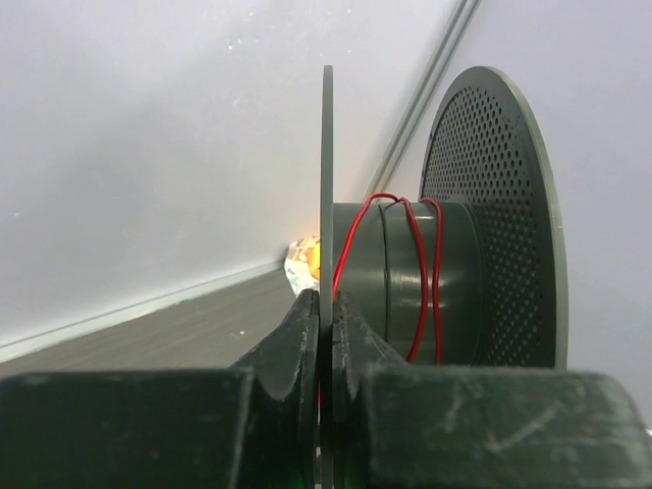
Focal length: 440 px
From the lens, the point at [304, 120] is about 75.7 cm away.
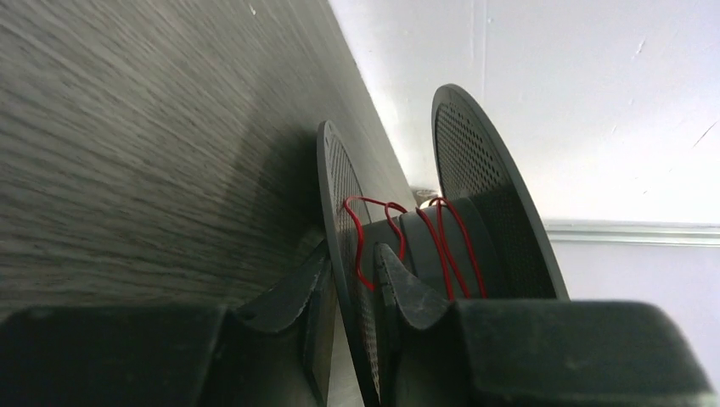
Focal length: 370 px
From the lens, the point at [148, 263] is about 10.1 cm away.
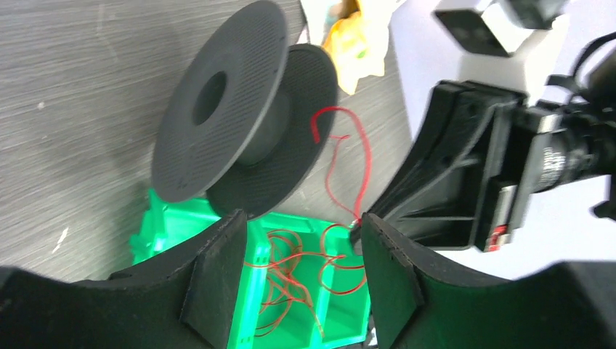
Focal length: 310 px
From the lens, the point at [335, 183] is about 56.5 cm away.
